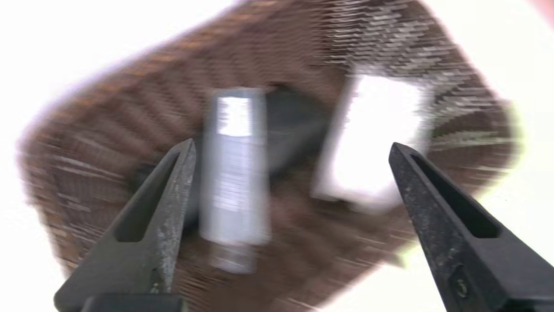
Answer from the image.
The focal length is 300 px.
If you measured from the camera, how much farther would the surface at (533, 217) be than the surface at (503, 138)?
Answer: 3 in
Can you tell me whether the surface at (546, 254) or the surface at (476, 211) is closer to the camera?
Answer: The surface at (476, 211)
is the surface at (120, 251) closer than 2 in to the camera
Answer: No
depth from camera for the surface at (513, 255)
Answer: 3 in
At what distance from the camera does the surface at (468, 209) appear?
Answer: 3 in
